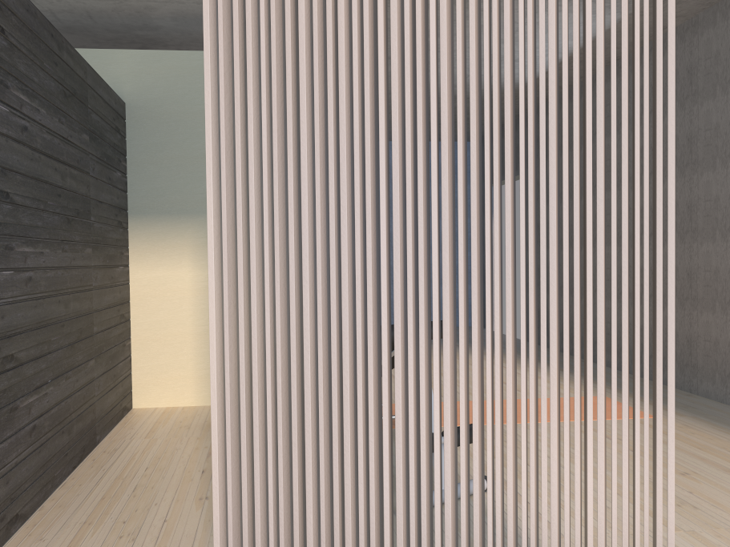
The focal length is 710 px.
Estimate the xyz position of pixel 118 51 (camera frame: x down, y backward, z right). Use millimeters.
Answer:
(-1542, -4930, -1710)

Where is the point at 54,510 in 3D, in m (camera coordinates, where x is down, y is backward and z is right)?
(0.99, -2.93, -1.29)

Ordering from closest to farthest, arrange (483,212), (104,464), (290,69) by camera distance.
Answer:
(290,69)
(104,464)
(483,212)

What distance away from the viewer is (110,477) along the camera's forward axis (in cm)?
338

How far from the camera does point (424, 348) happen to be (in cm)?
164

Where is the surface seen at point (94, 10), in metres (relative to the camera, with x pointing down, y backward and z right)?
(-1.81, -4.88, -1.86)

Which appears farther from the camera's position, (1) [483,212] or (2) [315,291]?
(1) [483,212]

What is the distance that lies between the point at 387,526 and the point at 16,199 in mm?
2024

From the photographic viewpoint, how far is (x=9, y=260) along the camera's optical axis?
2.69 metres

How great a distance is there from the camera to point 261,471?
160cm

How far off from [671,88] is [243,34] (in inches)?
39.8

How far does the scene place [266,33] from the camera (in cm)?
158

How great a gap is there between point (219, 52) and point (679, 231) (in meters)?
4.74

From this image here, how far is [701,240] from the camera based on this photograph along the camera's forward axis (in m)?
5.17

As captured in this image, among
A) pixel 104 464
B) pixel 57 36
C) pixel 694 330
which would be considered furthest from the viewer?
pixel 694 330

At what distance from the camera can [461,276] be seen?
165 cm

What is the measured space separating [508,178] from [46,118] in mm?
2368

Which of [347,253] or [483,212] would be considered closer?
[347,253]

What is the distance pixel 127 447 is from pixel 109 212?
4.74 feet

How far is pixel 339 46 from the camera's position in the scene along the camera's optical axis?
1.60 m

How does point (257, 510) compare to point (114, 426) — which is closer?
point (257, 510)

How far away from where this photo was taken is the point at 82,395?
369cm

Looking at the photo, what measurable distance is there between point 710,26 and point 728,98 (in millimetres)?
590
